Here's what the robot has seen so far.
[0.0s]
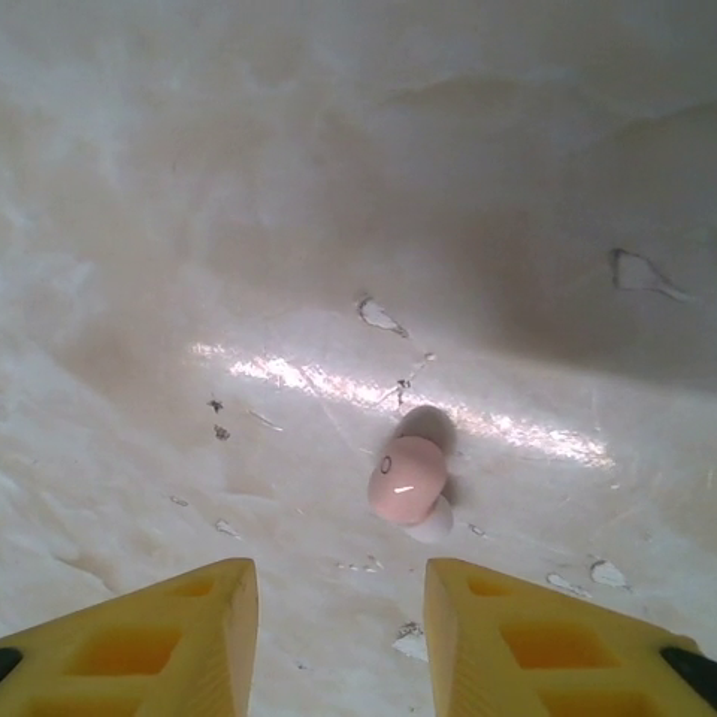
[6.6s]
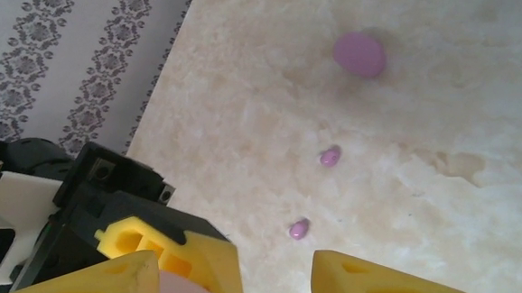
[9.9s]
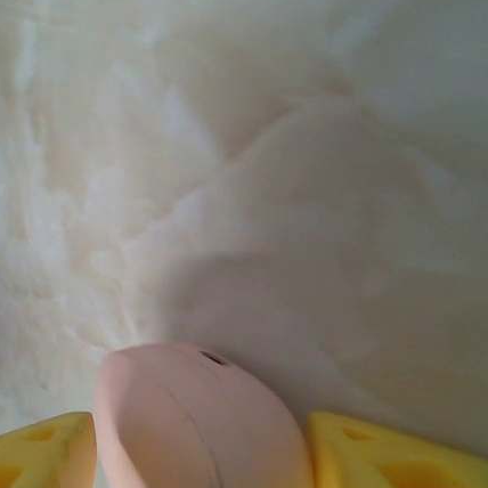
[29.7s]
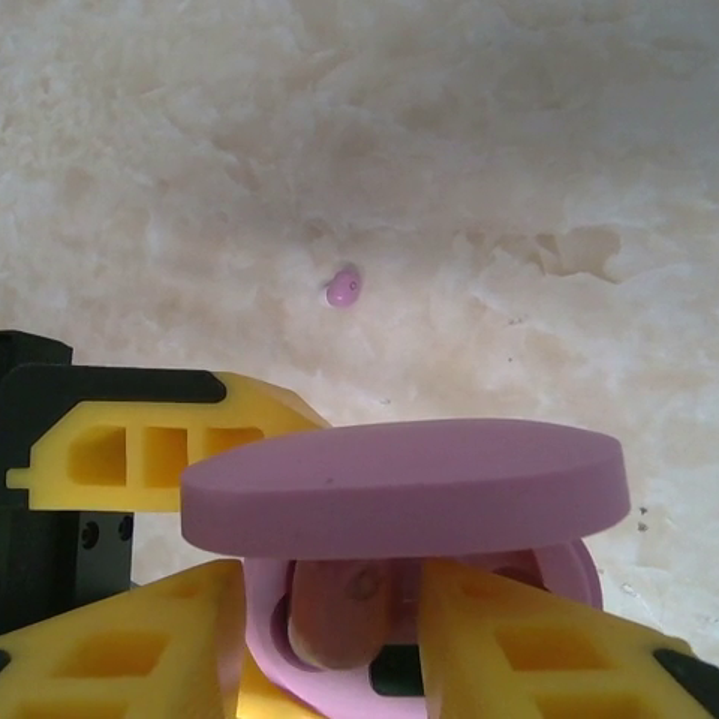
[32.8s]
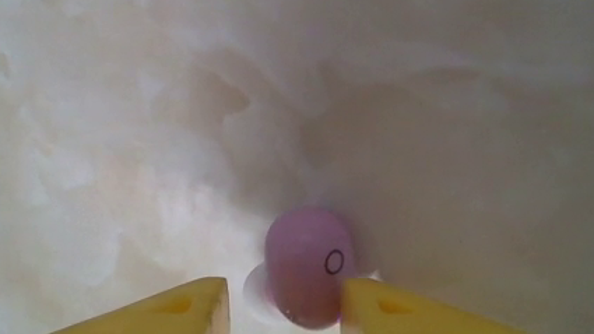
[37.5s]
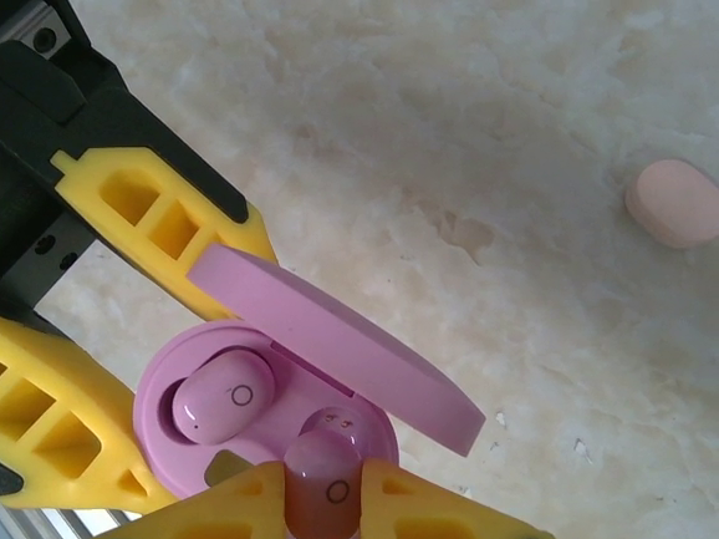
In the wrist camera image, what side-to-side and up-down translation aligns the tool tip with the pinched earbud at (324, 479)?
left by 0.0 centimeters; up by 0.8 centimeters

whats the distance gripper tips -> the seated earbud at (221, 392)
2.7 centimeters

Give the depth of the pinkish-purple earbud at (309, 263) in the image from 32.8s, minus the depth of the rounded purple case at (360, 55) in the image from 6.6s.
-29.0 centimeters

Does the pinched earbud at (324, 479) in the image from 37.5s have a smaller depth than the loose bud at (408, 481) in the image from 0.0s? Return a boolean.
true

